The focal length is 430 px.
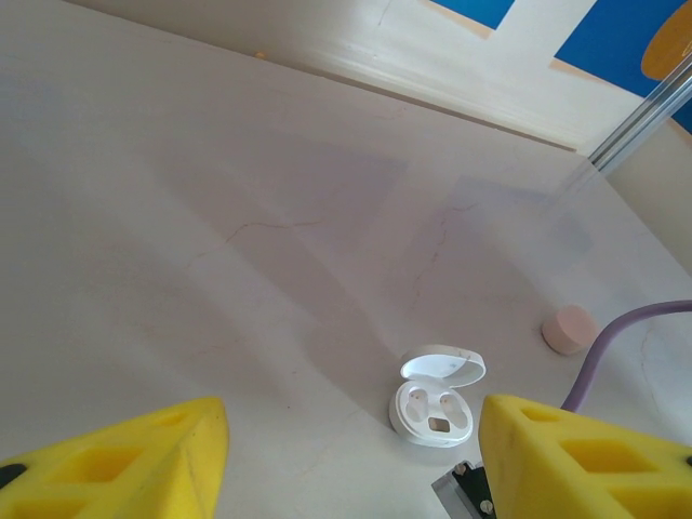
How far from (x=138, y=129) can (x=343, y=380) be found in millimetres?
271

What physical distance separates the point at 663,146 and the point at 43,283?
952mm

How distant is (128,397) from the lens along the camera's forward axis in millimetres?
226

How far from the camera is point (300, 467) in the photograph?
23.9cm

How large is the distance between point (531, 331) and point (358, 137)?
0.939ft

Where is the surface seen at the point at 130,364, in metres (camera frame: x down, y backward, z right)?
(0.059, -0.237, -0.121)

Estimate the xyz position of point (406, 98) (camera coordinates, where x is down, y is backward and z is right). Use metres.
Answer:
(-0.246, -0.653, 0.091)

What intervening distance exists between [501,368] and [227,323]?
0.228 m

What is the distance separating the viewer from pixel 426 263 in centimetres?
40.6

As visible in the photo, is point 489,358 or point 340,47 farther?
point 340,47

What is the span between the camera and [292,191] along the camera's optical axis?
39.2 centimetres

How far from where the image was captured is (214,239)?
319 mm

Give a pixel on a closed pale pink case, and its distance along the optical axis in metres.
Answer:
[569, 328], 0.393 metres

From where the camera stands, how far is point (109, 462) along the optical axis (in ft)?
0.237

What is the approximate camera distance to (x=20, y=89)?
1.099 feet

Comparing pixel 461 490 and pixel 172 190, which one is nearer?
pixel 461 490

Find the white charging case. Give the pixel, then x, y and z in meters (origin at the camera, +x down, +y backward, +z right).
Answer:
[430,412], at (0.100, -0.277, 0.055)

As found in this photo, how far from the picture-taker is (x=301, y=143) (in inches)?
17.67

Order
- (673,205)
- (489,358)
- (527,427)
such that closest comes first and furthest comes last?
(527,427), (489,358), (673,205)
